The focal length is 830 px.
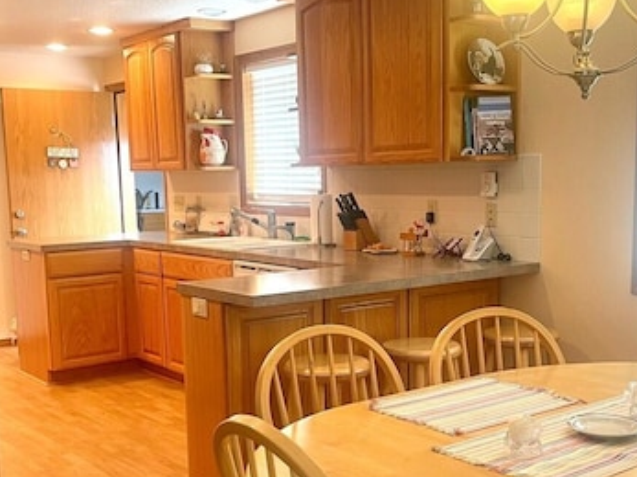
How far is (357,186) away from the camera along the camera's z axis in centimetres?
450

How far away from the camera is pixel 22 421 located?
446cm

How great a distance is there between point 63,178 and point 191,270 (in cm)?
209

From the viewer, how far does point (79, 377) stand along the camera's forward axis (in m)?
5.42

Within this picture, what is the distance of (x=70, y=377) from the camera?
538 centimetres

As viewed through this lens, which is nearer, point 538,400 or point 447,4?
point 538,400

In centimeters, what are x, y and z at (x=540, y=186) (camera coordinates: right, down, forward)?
(96, -22, 357)

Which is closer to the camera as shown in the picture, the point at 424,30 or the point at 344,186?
the point at 424,30

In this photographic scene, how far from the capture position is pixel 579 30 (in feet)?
6.49

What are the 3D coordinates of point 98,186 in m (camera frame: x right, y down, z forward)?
(-1.73, -0.41, 6.62)

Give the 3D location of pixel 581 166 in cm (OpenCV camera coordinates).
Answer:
(108, -30, 342)

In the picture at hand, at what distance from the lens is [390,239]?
14.1 ft

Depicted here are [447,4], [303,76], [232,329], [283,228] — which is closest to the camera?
[232,329]

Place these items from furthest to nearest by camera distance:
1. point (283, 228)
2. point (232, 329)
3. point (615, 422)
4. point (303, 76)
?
point (283, 228)
point (303, 76)
point (232, 329)
point (615, 422)

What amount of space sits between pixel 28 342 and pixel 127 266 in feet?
2.74

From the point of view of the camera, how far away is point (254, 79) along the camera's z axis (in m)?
5.35

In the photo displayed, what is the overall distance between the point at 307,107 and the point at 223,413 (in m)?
1.85

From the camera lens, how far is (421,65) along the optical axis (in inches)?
142

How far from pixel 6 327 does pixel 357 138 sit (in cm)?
378

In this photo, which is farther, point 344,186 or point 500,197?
point 344,186

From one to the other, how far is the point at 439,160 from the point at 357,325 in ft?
2.74

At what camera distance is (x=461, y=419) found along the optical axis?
6.13 ft

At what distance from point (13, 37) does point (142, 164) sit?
117 cm
